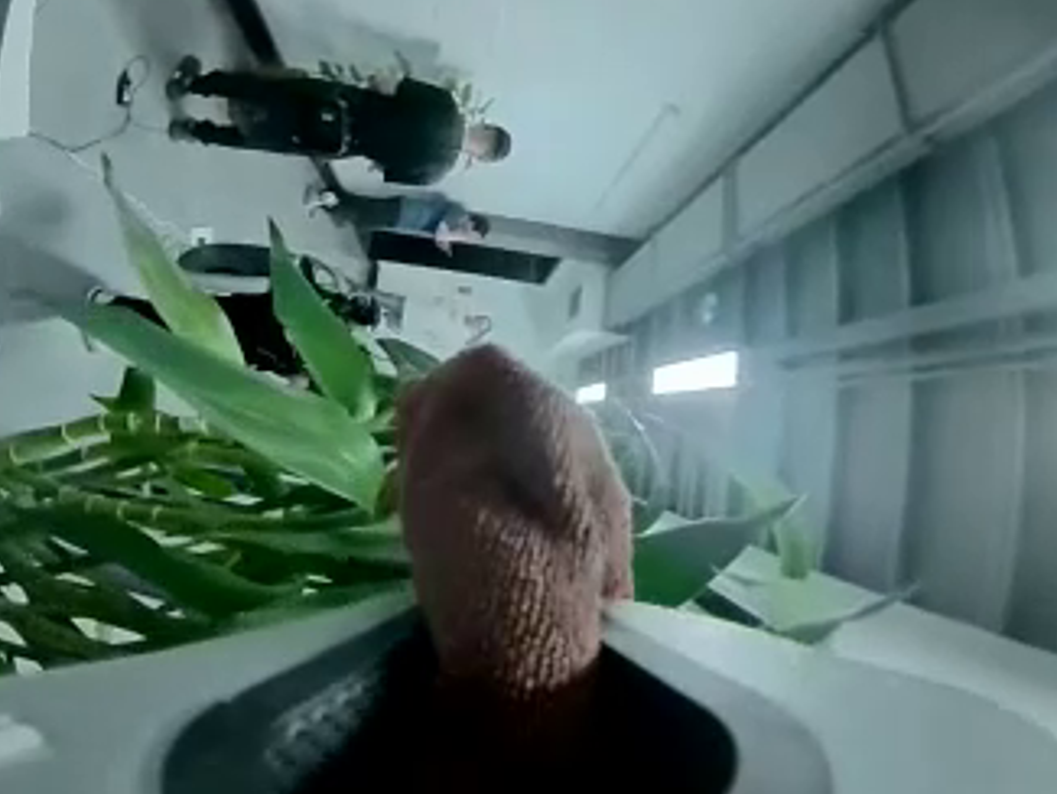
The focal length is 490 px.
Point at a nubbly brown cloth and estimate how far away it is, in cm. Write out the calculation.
Pixel: (505, 506)
Edge pixels: (477, 346), (555, 688)
Size in pixels = sqrt((555 - 477)^2 + (688 - 346)^2) = 351 px
True size ≈ 6.5 cm
Depth = focal length * true size / size in pixels = 490 * 6.5 / 351 = 9.1 cm
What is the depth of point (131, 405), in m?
0.357
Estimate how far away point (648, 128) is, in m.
3.111
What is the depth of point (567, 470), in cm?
8.7
